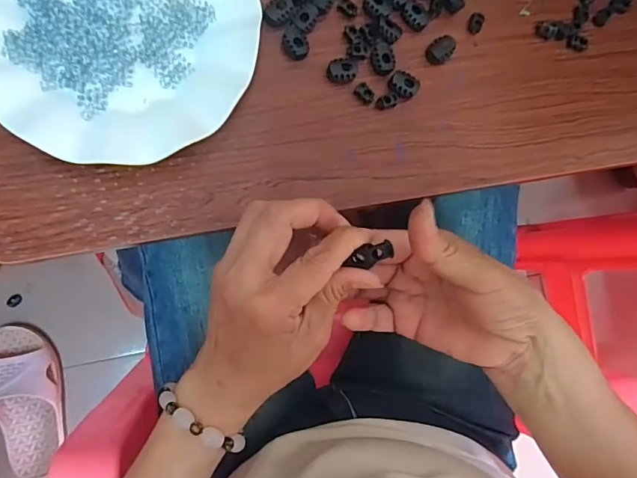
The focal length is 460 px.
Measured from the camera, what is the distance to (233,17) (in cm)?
31.9

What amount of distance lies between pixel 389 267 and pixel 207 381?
13.6cm

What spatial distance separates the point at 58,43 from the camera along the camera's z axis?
29.4cm

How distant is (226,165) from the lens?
12.73 inches

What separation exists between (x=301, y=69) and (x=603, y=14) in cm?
25.7

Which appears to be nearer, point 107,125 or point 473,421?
point 107,125

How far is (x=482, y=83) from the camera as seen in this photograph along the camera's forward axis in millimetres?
378

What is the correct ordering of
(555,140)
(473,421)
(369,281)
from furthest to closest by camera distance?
(473,421), (555,140), (369,281)

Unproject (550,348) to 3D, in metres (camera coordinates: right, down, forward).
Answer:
(0.137, 0.067, 0.286)

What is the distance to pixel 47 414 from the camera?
700mm

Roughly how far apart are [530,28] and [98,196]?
0.36 m

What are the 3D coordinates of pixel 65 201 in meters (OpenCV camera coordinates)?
(-0.171, -0.025, 0.297)

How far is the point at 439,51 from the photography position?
36.5 cm

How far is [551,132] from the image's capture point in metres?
0.38

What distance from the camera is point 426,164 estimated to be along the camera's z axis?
0.36 m

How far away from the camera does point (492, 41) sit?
1.260 feet

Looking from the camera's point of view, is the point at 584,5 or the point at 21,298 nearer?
the point at 584,5

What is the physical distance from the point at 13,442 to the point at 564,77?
2.776ft

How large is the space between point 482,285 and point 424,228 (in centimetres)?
4.6

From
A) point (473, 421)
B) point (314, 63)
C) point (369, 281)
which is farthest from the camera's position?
point (473, 421)

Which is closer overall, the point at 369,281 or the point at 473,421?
the point at 369,281

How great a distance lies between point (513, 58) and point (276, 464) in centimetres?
36.0

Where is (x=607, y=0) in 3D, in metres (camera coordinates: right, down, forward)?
(0.233, -0.194, 0.407)
